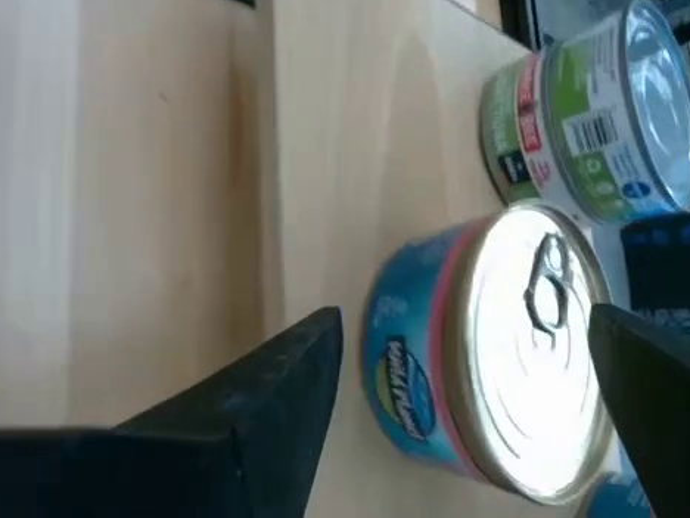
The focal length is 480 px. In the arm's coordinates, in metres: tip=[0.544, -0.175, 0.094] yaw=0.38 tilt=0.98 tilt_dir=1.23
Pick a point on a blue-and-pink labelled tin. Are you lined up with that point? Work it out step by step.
Blue-and-pink labelled tin: at (488, 349)
Where the gripper would land if lowered straight down: (265, 358)
Gap right in the picture ≈ 0.015 m
Gap up in the picture ≈ -0.003 m
Picture right, in the arm's axes = (cos(yaw), sin(yaw)) = (cos(0.38), sin(0.38)) = (0.929, 0.371)
Picture up, in the arm's axes = (-sin(yaw), cos(yaw)) = (-0.371, 0.929)
Move = gap right · picture right + gap up · picture up = 0.015 · (0.929, 0.371) + (-0.003) · (-0.371, 0.929) = (0.015, 0.003) m
Target = tip + move = (0.544, -0.175) + (0.015, 0.003) = (0.559, -0.172) m
Distance to move = √(0.015² + 0.003²) = 0.015 m
Lined up (within 0.02 m)? 0.015 < 0.02, so yes
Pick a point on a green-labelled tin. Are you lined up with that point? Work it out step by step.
Green-labelled tin: at (590, 112)
Where the gripper would land if lowered straight down: (265, 358)
Gap right in the picture ≈ 0.062 m
Gap up in the picture ≈ 0.083 m
Picture right, in the arm's axes = (cos(yaw), sin(yaw)) = (cos(0.38), sin(0.38)) = (0.929, 0.371)
Picture up, in the arm's axes = (-sin(yaw), cos(yaw)) = (-0.371, 0.929)
Move = gap right · picture right + gap up · picture up = 0.062 · (0.929, 0.371) + 0.083 · (-0.371, 0.929) = (0.027, 0.100) m
Target = tip + move = (0.544, -0.175) + (0.027, 0.100) = (0.571, -0.075) m
Distance to move = √(0.027² + 0.100²) = 0.104 m
Lined up (within 0.02 m)? 0.104 ≥ 0.02, so no
